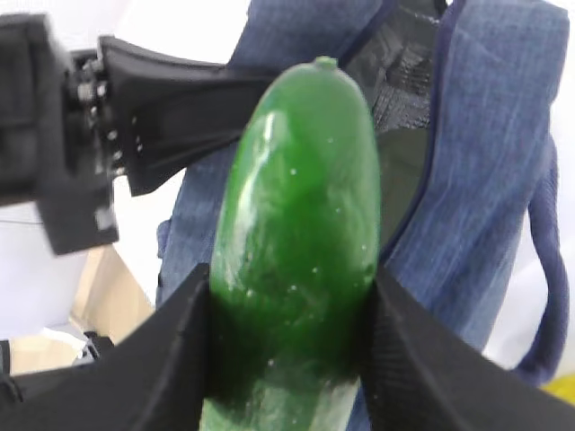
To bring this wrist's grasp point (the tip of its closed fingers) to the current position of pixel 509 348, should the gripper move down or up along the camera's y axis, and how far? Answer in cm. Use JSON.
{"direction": "down", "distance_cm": 7.7}

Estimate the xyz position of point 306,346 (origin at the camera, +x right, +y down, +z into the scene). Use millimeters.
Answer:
(4, 33, 98)

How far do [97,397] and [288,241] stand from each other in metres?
0.044

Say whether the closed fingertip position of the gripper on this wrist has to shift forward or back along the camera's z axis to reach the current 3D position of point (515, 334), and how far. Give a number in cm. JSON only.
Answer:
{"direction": "forward", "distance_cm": 18.3}

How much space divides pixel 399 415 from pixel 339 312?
0.081 ft

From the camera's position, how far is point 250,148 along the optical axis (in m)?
0.095

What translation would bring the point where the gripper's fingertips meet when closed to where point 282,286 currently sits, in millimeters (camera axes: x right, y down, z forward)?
(0, -7, -27)

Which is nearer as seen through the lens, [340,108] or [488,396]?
[488,396]

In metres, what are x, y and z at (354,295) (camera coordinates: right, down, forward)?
(0.014, 0.022, 0.098)

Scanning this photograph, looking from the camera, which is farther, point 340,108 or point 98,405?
point 340,108

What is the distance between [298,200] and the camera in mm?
91

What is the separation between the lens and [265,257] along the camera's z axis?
0.308 feet

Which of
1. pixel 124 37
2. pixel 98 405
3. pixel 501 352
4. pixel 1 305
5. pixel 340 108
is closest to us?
pixel 98 405

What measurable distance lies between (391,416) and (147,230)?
479 millimetres

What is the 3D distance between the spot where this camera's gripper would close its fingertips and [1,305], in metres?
1.653

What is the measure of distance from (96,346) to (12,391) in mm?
129

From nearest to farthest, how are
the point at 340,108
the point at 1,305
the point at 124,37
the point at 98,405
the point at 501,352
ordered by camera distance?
the point at 98,405
the point at 340,108
the point at 501,352
the point at 124,37
the point at 1,305

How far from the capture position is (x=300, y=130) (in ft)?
0.297

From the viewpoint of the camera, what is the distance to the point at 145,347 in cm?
7.8

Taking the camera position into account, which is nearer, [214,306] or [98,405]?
[98,405]

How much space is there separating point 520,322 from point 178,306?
11.23 inches

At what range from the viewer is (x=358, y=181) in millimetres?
93

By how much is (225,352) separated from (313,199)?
0.140 feet

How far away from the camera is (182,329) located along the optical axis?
83 mm

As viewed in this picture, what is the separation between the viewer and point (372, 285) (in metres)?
0.101

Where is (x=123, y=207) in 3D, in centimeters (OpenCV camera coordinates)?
(-20.8, 1.1, 55.5)

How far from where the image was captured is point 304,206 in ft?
0.298
